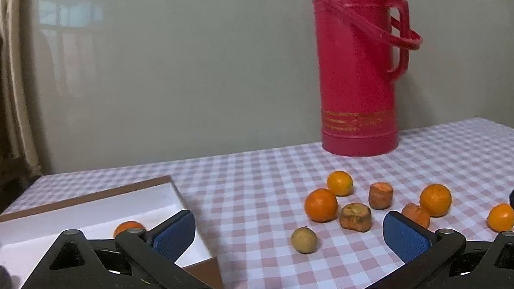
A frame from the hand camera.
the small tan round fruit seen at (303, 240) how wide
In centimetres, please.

The small tan round fruit seen at (303, 240): about 2.6 cm.

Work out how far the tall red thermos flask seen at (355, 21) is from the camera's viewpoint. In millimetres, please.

Depth: 423 mm.

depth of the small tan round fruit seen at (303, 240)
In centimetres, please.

Roughly 26.5 cm.

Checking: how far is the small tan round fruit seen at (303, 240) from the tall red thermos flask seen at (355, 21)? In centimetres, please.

Looks like 33.8 cm.

